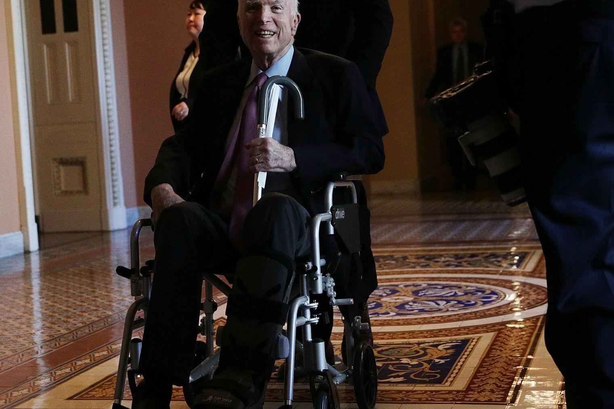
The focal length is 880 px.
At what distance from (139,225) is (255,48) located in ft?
1.69

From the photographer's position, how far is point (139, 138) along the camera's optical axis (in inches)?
316

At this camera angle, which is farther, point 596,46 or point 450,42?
point 450,42

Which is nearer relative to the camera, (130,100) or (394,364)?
(394,364)

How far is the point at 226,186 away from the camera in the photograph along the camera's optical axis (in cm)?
212

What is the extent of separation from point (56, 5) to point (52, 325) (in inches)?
174

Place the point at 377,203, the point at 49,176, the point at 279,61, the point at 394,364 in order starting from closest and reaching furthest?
the point at 279,61
the point at 394,364
the point at 49,176
the point at 377,203

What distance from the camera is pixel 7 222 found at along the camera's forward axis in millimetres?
6029

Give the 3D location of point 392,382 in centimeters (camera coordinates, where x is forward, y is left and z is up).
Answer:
(244, -24, -49)

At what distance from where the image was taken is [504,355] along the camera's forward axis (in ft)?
8.69

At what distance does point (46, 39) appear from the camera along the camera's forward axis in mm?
7340

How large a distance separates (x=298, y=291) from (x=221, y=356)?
10.1 inches

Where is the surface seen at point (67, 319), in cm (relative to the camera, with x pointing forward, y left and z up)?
(364, 98, -47)

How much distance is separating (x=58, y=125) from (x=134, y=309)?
19.2 feet

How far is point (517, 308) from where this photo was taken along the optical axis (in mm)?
3351

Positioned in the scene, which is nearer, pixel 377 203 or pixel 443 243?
pixel 443 243

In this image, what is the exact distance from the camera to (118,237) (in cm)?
683

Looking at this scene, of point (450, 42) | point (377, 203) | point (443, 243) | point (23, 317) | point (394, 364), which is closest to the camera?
point (394, 364)

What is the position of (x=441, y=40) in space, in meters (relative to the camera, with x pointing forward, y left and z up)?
(10.85, -1.67, 2.03)

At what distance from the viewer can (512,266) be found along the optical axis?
4.41 m

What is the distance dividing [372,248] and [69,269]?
1.81 m

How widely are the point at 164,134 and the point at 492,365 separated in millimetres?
5893

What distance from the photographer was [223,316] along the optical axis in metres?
3.45
